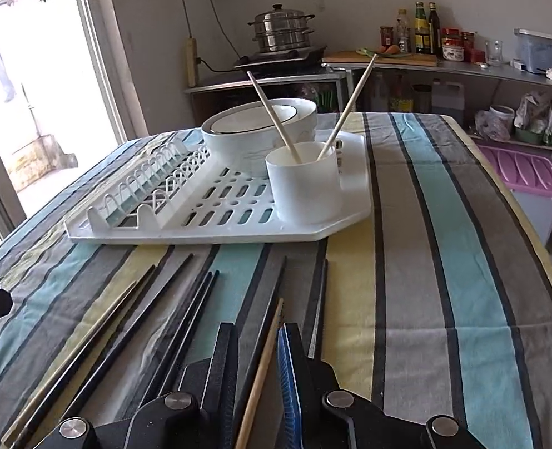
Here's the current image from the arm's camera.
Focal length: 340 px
[request] How much distance separates the camera from the purple-lidded bin @ <530, 187>? Measure in centimeters. Just the number.
[reply] 103.2
[request] Can you tell how far the white drying rack @ <330, 226> is from the camera? Measure in centimeters. Just the number.
[reply] 29.9
[request] What distance is the white cup @ <305, 190> from the camera at? Measure in centimeters. Just the number.
[reply] 30.5
[request] Can you estimate how far the wooden chopstick @ <247, 426> is from the white drying rack @ <330, 226>? Measure in centimeters. Just the number.
[reply] 18.2
